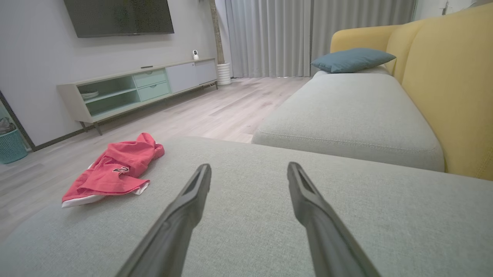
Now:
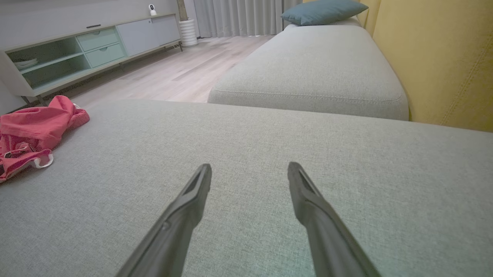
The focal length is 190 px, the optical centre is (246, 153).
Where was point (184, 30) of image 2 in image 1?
[221, 72]
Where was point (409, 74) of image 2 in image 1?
[442, 126]
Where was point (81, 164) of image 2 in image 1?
[171, 191]
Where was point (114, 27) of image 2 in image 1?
[164, 68]
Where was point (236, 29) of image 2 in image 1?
[266, 71]
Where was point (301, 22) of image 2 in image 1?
[331, 70]
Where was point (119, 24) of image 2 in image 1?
[168, 66]
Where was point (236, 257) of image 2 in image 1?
out of view
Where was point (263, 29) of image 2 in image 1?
[291, 72]
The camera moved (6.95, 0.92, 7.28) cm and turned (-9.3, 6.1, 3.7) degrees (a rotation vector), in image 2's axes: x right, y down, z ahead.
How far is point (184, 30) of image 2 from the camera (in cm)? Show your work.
Match in image 1: (221, 72)
Lens distortion: small
With the camera's turn undone = (221, 72) rotated by (9.3, -6.1, -3.7) degrees = (190, 33)
Disparity in x = 190 - 184 = 6 px, too small to triangulate
Estimated depth: about 296.9 cm
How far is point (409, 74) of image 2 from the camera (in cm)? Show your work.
Match in image 1: (442, 126)
Lens distortion: too large to triangulate
Estimated depth: about 50.7 cm
